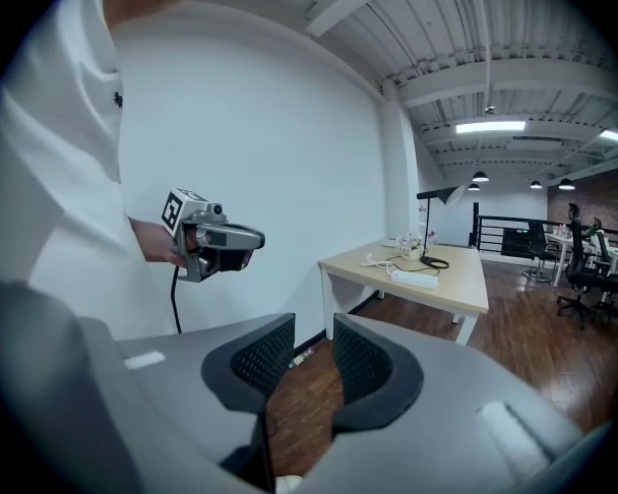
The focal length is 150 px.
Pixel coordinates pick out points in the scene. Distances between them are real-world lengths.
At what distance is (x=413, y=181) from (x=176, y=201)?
2.29m

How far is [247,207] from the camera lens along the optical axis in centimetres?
79.6

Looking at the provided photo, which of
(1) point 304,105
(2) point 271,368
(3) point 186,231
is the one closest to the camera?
(2) point 271,368

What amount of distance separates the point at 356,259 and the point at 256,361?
1.09 m

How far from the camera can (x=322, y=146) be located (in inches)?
41.05

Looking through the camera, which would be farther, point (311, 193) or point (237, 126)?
point (311, 193)

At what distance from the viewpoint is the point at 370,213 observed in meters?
1.52

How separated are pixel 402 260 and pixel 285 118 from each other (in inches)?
49.56

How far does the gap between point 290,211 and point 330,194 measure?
1.294 feet

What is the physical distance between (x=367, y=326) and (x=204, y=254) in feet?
0.86

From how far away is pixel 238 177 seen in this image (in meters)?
0.74

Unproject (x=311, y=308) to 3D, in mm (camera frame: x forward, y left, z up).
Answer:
(1174, -19, -488)

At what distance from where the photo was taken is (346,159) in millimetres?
1213

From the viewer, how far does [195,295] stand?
0.68m

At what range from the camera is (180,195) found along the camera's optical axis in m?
0.21

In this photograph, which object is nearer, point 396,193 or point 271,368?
point 271,368

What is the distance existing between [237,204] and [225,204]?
0.06m

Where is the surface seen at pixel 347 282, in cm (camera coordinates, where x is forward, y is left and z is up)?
(140.4, -35.7, -33.2)

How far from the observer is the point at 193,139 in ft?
1.85

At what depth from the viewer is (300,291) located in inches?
42.73

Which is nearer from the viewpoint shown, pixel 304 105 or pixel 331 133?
pixel 304 105

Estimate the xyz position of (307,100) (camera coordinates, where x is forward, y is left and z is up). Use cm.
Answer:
(89.7, 2.0, 112.9)

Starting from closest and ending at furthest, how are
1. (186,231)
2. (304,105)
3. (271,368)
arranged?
(271,368), (186,231), (304,105)
